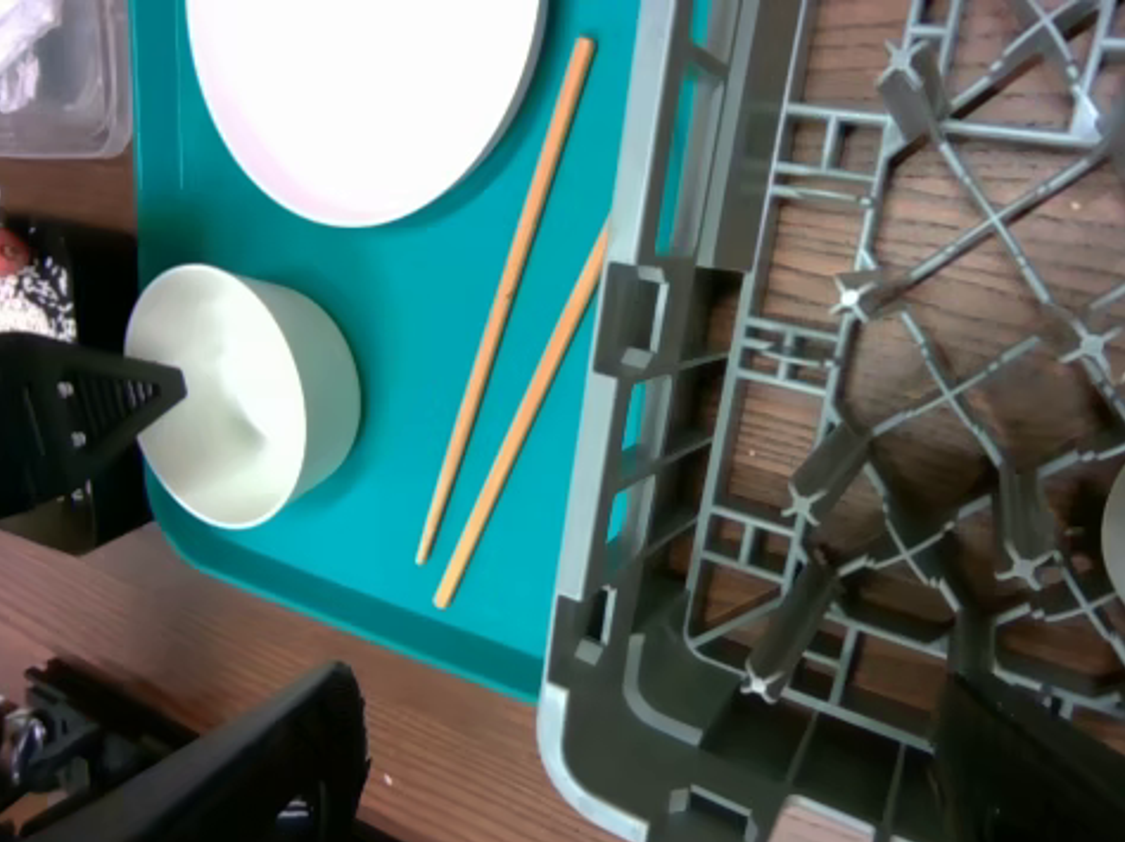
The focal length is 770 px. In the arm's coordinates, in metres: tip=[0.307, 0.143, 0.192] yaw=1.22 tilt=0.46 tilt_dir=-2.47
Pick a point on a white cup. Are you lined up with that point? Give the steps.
White cup: pixel (252, 439)
Spot straight below the gripper: (822, 481)
Gap right in the picture ≈ -0.300 m
Gap up in the picture ≈ -0.032 m (as if seen from straight overhead; perspective puts the point's pixel above the landing spot)
Picture right, in the arm's axes = (cos(yaw), sin(yaw)) = (cos(1.22), sin(1.22)) = (0.344, 0.939)
Picture up, in the arm's axes = (-sin(yaw), cos(yaw)) = (-0.939, 0.344)
Move = gap right × picture right + gap up × picture up = -0.300 × (0.344, 0.939) + (-0.032) × (-0.939, 0.344) = (-0.073, -0.293) m
New position = tip + move = (0.307, 0.143) + (-0.073, -0.293) = (0.234, -0.150) m
Length of the move = √((-0.073)² + (-0.293)²) = 0.302 m
Lined up (within 0.02 m)? 0.302 ≥ 0.02, so no
